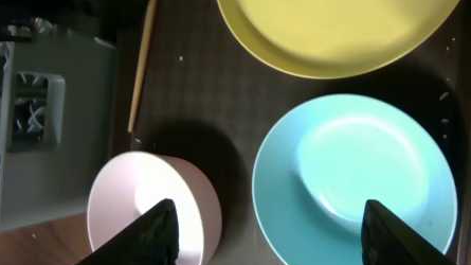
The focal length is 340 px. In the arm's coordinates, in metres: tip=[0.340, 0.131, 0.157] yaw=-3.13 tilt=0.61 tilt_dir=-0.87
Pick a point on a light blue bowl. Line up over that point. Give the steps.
Light blue bowl: pixel (349, 153)
Going straight down, the gripper lands at: (359, 161)
Offset right in the image ~ -0.007 m
Offset up in the image ~ 0.005 m
Image right, in the arm's axes = (cos(yaw), sin(yaw)) = (cos(-3.13), sin(-3.13)) = (-1.000, -0.012)
Image up, in the arm's axes = (-sin(yaw), cos(yaw)) = (0.012, -1.000)
Move = offset right * image right + offset up * image up = -0.007 * (-1.000, -0.012) + 0.005 * (0.012, -1.000) = (0.007, -0.005) m
New position = tip + move = (0.340, 0.131) + (0.007, -0.005) = (0.347, 0.126) m
Distance to move = sqrt(0.007**2 + (-0.005)**2) = 0.009 m
Lined up before moving (within 0.02 m)? 0.009 < 0.02, so yes
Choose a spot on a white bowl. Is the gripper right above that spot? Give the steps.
White bowl: pixel (143, 178)
Going straight down, the gripper lands at: (359, 161)
Offset right in the image ~ -0.186 m
Offset up in the image ~ -0.026 m
Image right, in the arm's axes = (cos(yaw), sin(yaw)) = (cos(-3.13), sin(-3.13)) = (-1.000, -0.012)
Image up, in the arm's axes = (-sin(yaw), cos(yaw)) = (0.012, -1.000)
Move = offset right * image right + offset up * image up = -0.186 * (-1.000, -0.012) + (-0.026) * (0.012, -1.000) = (0.186, 0.028) m
New position = tip + move = (0.340, 0.131) + (0.186, 0.028) = (0.526, 0.159) m
Distance to move = sqrt(0.186**2 + 0.028**2) = 0.188 m
Lined up (within 0.02 m)? 0.188 >= 0.02, so no
